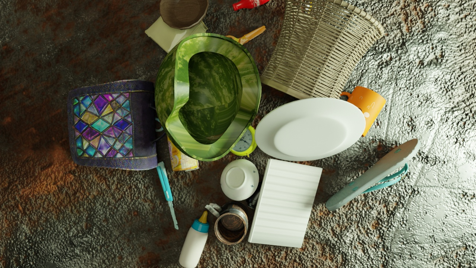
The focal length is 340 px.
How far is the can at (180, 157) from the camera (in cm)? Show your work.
Opposite edges: (168, 137), (197, 168)
Physical span parallel to the image plane ≈ 10.7 cm
Apparent span = √((197 - 168)² + (168 - 137)²) = 42 px
Depth = focal length × physical span / apparent span = 340 × 10.7 / 42 = 86.6 cm
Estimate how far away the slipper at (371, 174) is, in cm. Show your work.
Opposite edges: (330, 210), (419, 141)
Physical span parallel to the image plane ≈ 26.6 cm
Apparent span = √((419 - 330)² + (210 - 141)²) = 113 px
Depth = focal length × physical span / apparent span = 340 × 26.6 / 113 = 80.0 cm
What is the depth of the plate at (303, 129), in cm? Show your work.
Opposite edges: (255, 137), (366, 121)
Physical span parallel to the image plane ≈ 24.7 cm
Apparent span = √((366 - 255)² + (137 - 121)²) = 112 px
Depth = focal length × physical span / apparent span = 340 × 24.7 / 112 = 75.0 cm
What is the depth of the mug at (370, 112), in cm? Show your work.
Opposite edges: (342, 91), (365, 135)
Physical span parallel to the image plane ≈ 11.9 cm
Apparent span = √((365 - 342)² + (135 - 91)²) = 50 px
Depth = focal length × physical span / apparent span = 340 × 11.9 / 50 = 80.9 cm
